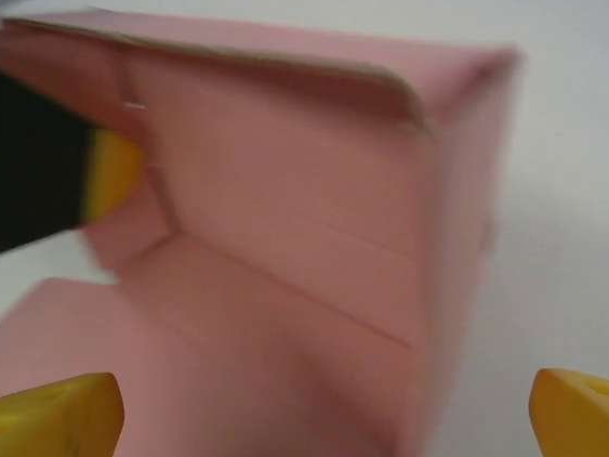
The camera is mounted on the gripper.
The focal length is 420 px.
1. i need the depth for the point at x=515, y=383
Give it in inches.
The point at x=515, y=383 sits about 9.3 inches away.
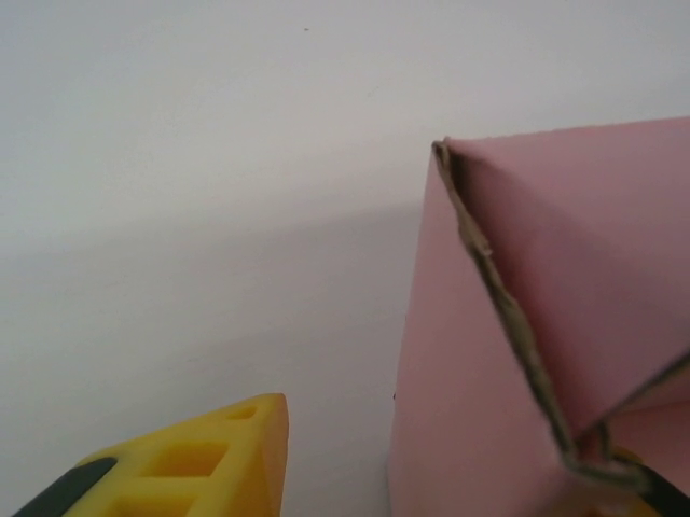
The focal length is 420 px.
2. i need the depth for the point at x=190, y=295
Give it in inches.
The point at x=190, y=295 sits about 6.0 inches away.
